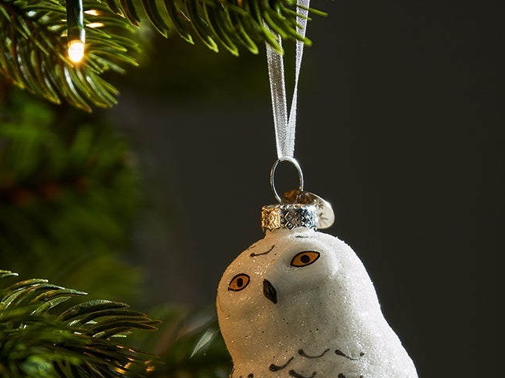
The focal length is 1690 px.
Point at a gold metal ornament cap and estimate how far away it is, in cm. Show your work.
Position in the image: (298, 213)
Edges: (261, 215), (332, 210)
Size in the image = √((332 − 261)² + (215 − 210)²) = 71 px
Real size ≈ 1.8 cm
Distance from the camera = focal length × real size ÷ size in the image = 1690 × 1.8 ÷ 71 = 42.8 cm
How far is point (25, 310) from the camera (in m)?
0.362
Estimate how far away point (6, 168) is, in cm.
49.1
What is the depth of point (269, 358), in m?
0.406
